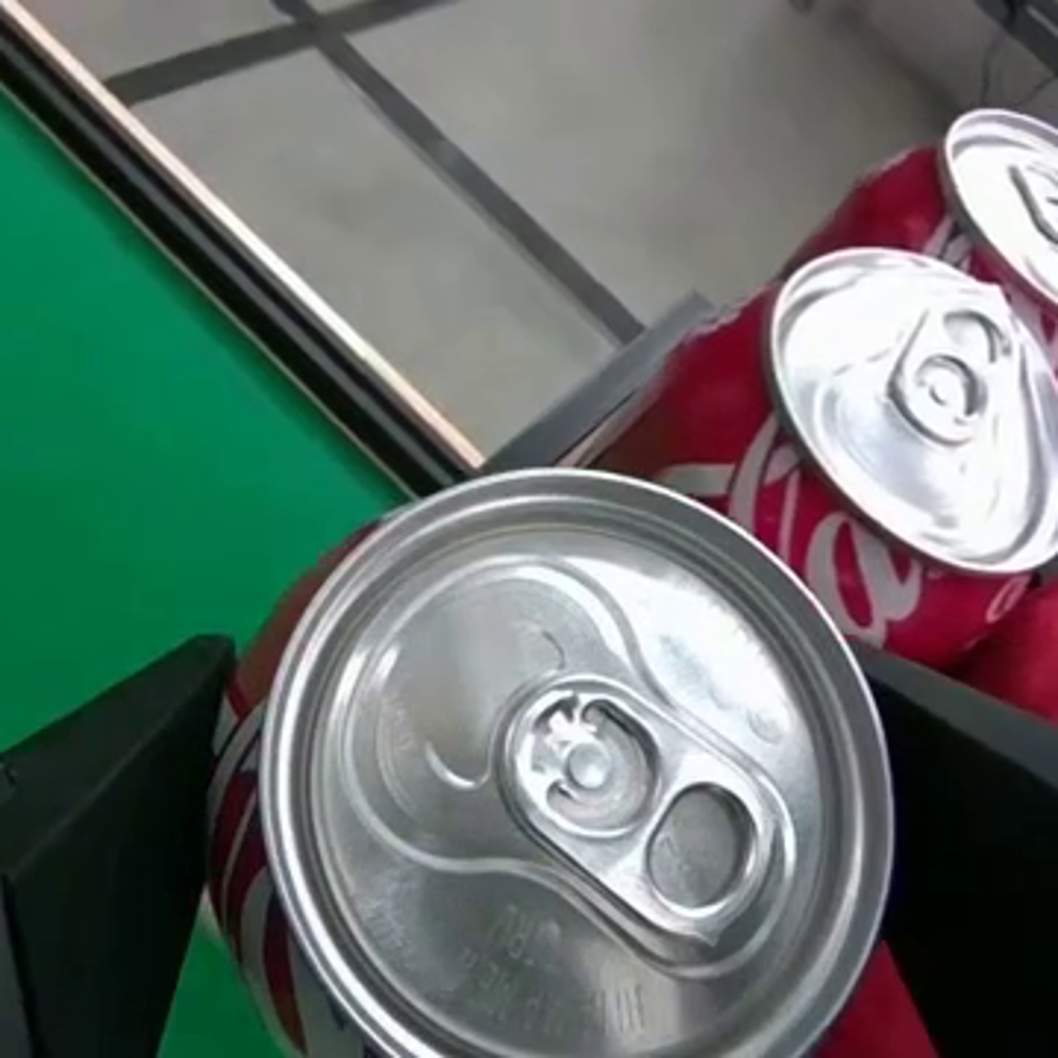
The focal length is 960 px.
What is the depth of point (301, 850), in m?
0.074
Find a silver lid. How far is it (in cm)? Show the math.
Position in the image: (580, 765)
Edge pixels: (263, 764), (886, 764)
Span in pixels = 886 − 263 = 623 px
True span ≈ 5.4 cm
Depth = focal length × true span ÷ span in pixels = 960 × 5.4 ÷ 623 = 8.3 cm
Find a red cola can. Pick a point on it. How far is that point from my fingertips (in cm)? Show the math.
Where the fingertips would meet: at (547, 685), depth ≈ 10.9 cm
Red cola can: at (853, 412), depth ≈ 12.9 cm
Forward = object depth − fingertip depth = 12.9 − 10.9 = 2.0 cm
Right of the fingertips ≈ 4.4 cm
Down from the fingertips ≈ -3.3 cm
Distance = √(forward² + right² + down²) = √(2.0² + 4.4² + (-3.3)²) = 5.9 cm
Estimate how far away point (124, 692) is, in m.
0.087
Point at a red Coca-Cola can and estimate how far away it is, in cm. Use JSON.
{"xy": [997, 201], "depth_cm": 17.0}
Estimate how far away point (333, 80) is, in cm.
184.8
